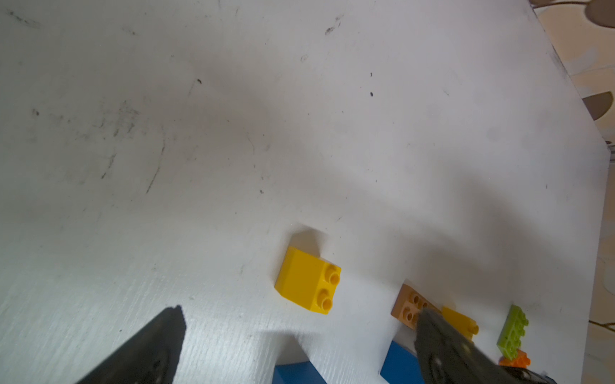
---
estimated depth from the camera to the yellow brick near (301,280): 16.6 centimetres
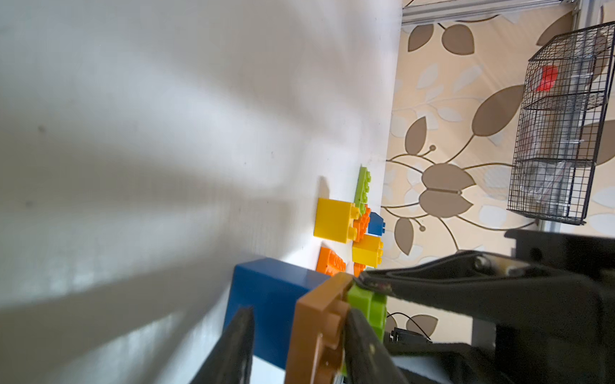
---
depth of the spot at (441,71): 70.4 centimetres
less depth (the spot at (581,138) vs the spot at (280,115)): the spot at (280,115)
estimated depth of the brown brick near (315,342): 7.0 centimetres
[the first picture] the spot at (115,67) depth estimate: 12.6 centimetres
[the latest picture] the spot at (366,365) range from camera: 6.8 centimetres
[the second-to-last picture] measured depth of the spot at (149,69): 13.4 centimetres
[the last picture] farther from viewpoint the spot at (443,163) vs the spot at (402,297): the spot at (443,163)
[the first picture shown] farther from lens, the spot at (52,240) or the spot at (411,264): the spot at (411,264)
